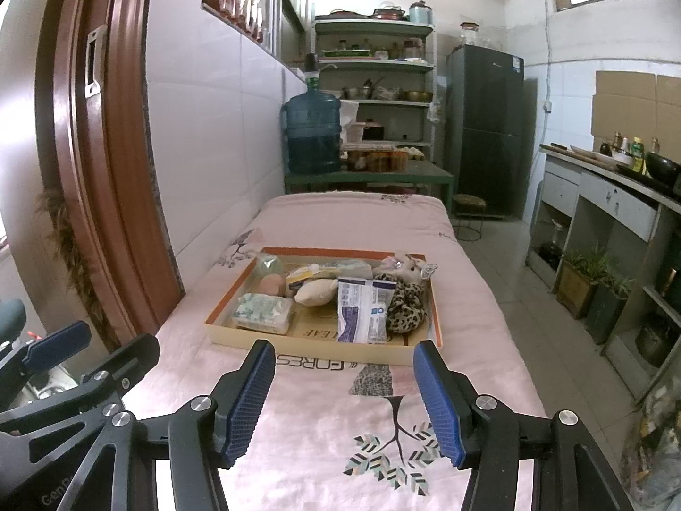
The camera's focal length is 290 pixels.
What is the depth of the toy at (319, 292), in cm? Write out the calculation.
True size ≈ 5.3 cm
Edge pixels: (297, 292), (336, 292)
Size in the image = 336 − 297 = 39 px
Depth = focal length × true size ÷ size in the image = 290 × 5.3 ÷ 39 = 39.4 cm
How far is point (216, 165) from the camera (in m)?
0.586
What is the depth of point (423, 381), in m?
0.104
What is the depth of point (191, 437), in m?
0.059
